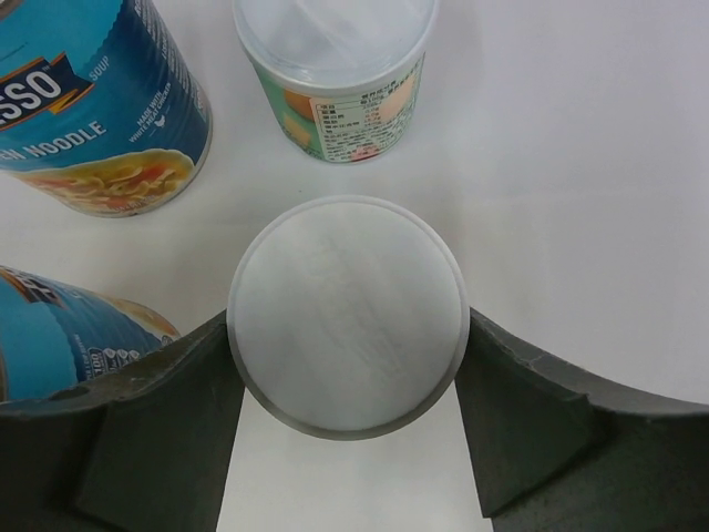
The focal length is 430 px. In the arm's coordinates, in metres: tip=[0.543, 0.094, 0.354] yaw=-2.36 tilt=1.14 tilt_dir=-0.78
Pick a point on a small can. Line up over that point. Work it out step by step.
Small can: pixel (106, 116)
Going straight down, the gripper lands at: (349, 316)
Gap right in the picture ≈ -0.074 m
Gap up in the picture ≈ 0.058 m
Picture right, in the arm's axes = (cos(yaw), sin(yaw)) = (cos(-2.36), sin(-2.36)) = (-0.710, -0.704)
Picture up, in the arm's axes = (-sin(yaw), cos(yaw)) = (0.704, -0.710)
Move = gap right · picture right + gap up · picture up = -0.074 · (-0.710, -0.704) + 0.058 · (0.704, -0.710) = (0.093, 0.011) m
Goal = tip + move = (0.543, 0.094) + (0.093, 0.011) = (0.636, 0.105) m
Length of the move = √(0.093² + 0.011²) = 0.094 m
Lined up before moving (within 0.02 m)? 0.094 ≥ 0.02, so no
